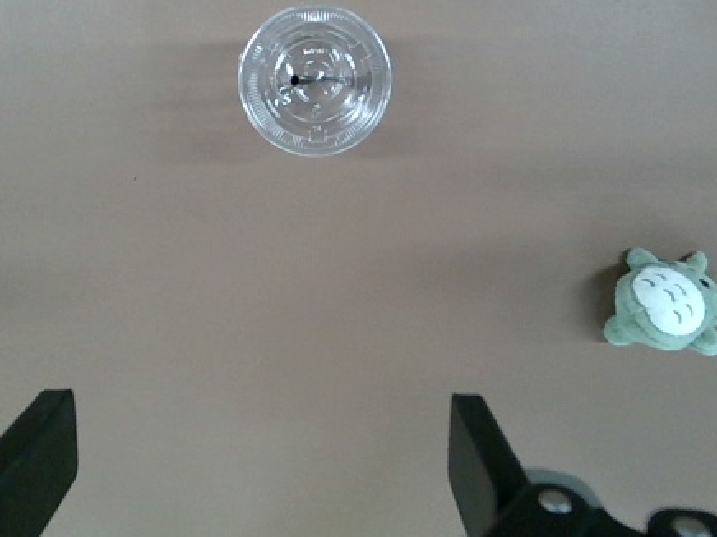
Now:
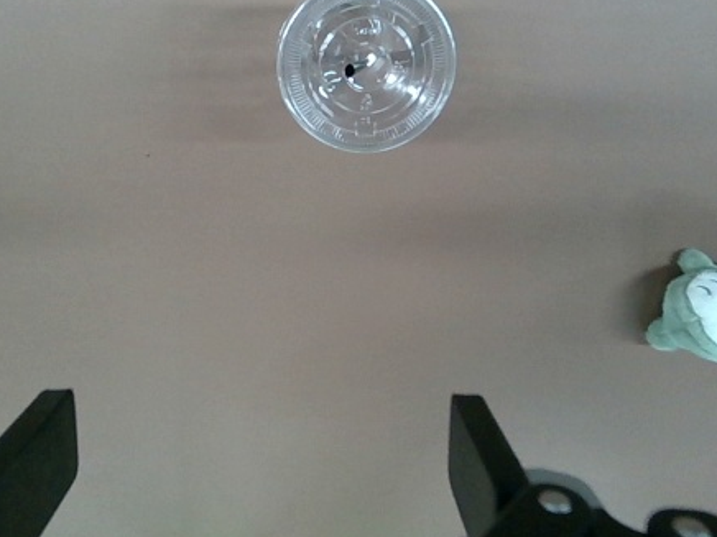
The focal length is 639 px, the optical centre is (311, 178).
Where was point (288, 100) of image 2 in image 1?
[251, 116]
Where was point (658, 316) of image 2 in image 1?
[612, 312]
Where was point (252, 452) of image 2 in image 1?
[240, 461]
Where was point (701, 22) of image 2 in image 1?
[623, 41]
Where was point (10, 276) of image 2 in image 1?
[11, 295]
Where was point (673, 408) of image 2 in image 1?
[637, 403]
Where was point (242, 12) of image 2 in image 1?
[215, 47]
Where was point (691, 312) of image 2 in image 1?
[637, 303]
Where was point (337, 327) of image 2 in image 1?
[315, 334]
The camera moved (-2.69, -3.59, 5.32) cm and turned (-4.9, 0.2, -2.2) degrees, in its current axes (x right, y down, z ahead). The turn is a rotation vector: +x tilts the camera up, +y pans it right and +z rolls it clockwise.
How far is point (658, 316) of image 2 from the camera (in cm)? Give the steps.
In image 1: (612, 312)
Lens distortion: small
Corrected for the turn = (612, 312) rotated by (4.9, -0.2, 2.2) degrees = (601, 267)
Shift in x = 601 - 658 = -57 px
Pixels from centre = 601 - 311 = 290 px
Depth = (focal length * move right - pixels from centre * move ahead) / shift = (639 * (-2.69) - 290 * 5.32) / (-57) = (-1718.91 - 1542.8) / (-57) = -3261.71 / (-57) = 57.2 cm
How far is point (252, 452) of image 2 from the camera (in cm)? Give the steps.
In image 1: (240, 461)
Lens distortion: small
Corrected for the turn = (240, 461) rotated by (4.9, -0.2, 2.2) degrees = (231, 395)
Shift in y = 395 - 452 = -57 px
Pixels from centre = 395 - 178 = 217 px
Depth = (focal length * move down - pixels from centre * move ahead) / shift = (639 * (-3.59) - 217 * 5.32) / (-57) = (-2294.01 - 1154.44) / (-57) = -3448.45 / (-57) = 60.5 cm
